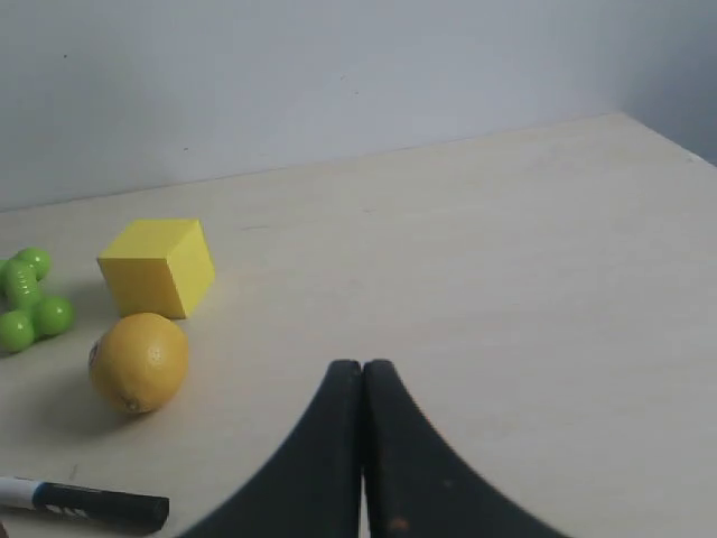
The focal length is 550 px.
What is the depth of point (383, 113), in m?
0.653
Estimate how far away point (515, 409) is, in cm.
33.3
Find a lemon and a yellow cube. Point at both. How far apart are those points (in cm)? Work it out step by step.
Lemon: at (140, 358), depth ≈ 33.6 cm
Yellow cube: at (158, 268), depth ≈ 42.0 cm
Offset across the image ≈ 5.4 cm
Depth offset = 42.0 - 33.6 = 8.4 cm
Total distance = √(offset across the image² + depth offset²) = √(5.4² + 8.4²) = 10.0 cm
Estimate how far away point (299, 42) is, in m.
0.593
